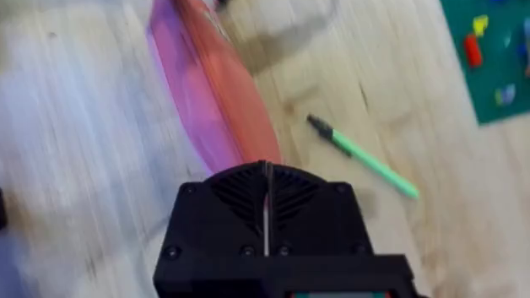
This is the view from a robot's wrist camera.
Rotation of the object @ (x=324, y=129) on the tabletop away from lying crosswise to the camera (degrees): 39
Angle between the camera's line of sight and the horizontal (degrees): 87
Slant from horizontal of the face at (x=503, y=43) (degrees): 3
